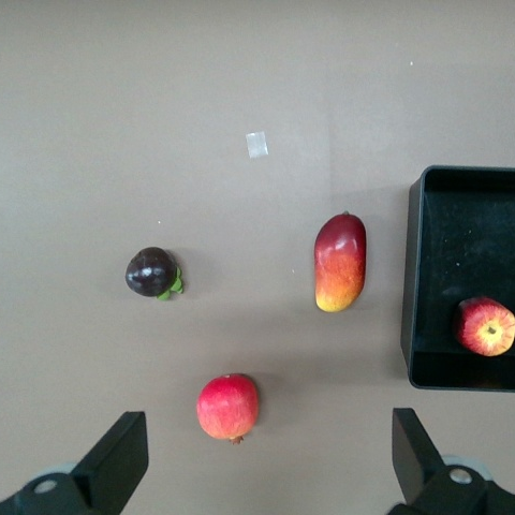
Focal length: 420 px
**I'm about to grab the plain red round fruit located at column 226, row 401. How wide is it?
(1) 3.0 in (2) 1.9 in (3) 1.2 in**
(1)

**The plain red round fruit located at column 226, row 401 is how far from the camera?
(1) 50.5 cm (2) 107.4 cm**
(1)

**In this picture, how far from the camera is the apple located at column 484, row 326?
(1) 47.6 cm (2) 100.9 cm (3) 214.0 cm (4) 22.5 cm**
(1)

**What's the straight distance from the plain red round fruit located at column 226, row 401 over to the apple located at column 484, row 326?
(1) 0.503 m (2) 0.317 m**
(2)

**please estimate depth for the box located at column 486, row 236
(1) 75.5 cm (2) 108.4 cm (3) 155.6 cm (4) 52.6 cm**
(4)

